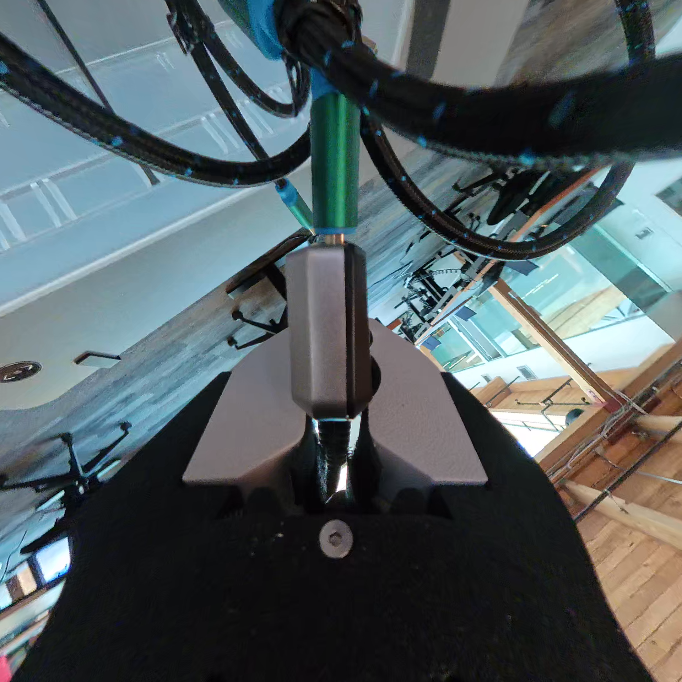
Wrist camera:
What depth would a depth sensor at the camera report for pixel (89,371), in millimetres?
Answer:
around 362 mm
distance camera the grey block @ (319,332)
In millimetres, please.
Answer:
around 65 mm
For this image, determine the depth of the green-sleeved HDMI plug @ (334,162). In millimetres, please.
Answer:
around 65 mm
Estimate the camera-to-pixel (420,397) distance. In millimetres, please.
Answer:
around 85 mm
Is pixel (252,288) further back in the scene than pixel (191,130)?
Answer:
yes
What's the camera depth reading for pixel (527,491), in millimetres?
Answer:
around 62 mm
